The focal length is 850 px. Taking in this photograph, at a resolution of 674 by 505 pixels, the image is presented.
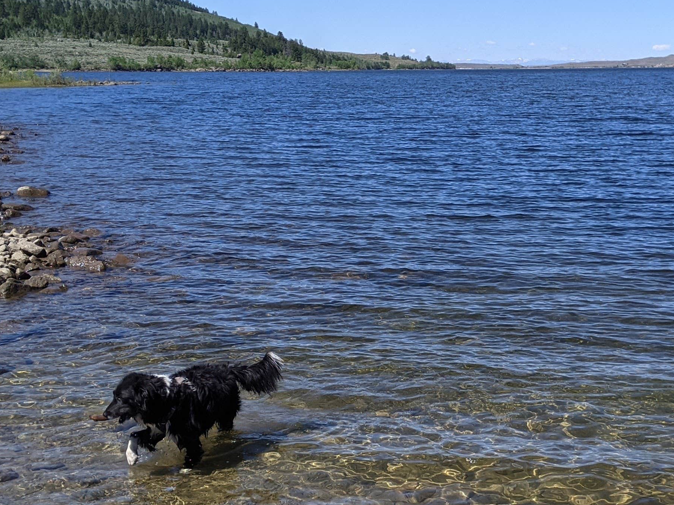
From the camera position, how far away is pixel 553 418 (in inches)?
362

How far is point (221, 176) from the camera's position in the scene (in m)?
30.6

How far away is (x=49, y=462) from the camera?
8538 mm

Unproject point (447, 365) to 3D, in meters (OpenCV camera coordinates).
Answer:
(1.46, 1.49, 11.08)

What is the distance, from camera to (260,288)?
15.5 m

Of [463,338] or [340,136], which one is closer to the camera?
[463,338]

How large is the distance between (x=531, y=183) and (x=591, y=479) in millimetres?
20487

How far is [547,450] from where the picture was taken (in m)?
8.39

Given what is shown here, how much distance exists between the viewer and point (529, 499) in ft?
24.4

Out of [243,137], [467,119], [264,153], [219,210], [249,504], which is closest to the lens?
[249,504]

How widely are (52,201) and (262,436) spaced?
703 inches

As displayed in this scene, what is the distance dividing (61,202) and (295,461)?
60.8 feet

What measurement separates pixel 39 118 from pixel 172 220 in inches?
1511

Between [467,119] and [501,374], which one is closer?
[501,374]

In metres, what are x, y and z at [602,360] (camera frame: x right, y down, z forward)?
(3.54, 1.44, 10.97)

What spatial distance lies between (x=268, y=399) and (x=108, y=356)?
268 cm

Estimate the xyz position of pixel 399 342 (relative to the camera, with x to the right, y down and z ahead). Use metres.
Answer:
(0.91, 1.29, 12.10)

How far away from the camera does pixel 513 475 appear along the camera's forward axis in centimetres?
790

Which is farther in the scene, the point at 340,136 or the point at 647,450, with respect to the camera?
the point at 340,136

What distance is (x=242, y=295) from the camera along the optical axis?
49.0 feet

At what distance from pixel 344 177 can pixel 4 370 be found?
19.7 meters

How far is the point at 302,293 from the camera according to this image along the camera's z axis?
1503 centimetres

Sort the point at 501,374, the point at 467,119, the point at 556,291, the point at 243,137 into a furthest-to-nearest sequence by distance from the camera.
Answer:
1. the point at 467,119
2. the point at 243,137
3. the point at 556,291
4. the point at 501,374
